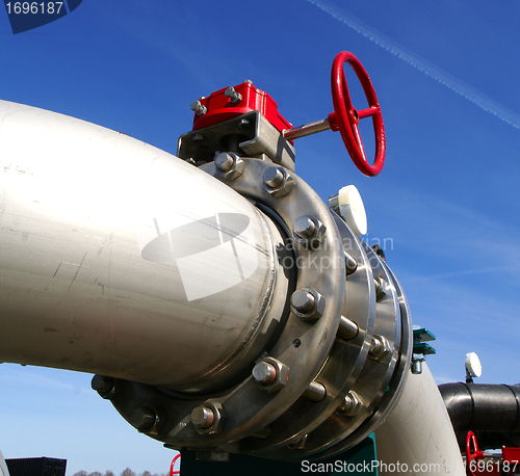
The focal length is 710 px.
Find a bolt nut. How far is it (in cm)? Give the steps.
Position in the image: (308, 303)
Edge pixels: (292, 293), (322, 314)
Span in pixels = √((322 − 292)² + (314 − 293)²) = 37 px
Actual span ≈ 4.3 cm
Distance from the camera = focal length × actual span ÷ span in pixels = 710 × 4.3 ÷ 37 = 82.5 cm
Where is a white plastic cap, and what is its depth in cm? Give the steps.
Position in the image: (351, 209)
Edge pixels: (341, 188), (363, 234)
Span in pixels = √((363 − 341)² + (234 − 188)²) = 51 px
Actual span ≈ 8.4 cm
Distance from the camera = focal length × actual span ÷ span in pixels = 710 × 8.4 ÷ 51 = 116.9 cm
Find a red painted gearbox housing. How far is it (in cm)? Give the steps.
Position in the image: (239, 107)
Edge pixels: (195, 114), (277, 106)
Span in pixels = √((277 − 195)² + (114 − 106)²) = 82 px
Actual span ≈ 12.4 cm
Distance from the camera = focal length × actual span ÷ span in pixels = 710 × 12.4 ÷ 82 = 107.4 cm
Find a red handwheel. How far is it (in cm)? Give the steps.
Position in the image: (354, 116)
Edge pixels: (340, 53), (371, 176)
Span in pixels = √((371 − 340)² + (176 − 53)²) = 127 px
Actual span ≈ 19.3 cm
Distance from the camera = focal length × actual span ÷ span in pixels = 710 × 19.3 ÷ 127 = 107.9 cm
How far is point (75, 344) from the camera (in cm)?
72.5
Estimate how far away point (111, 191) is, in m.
0.731
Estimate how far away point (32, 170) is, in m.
0.699
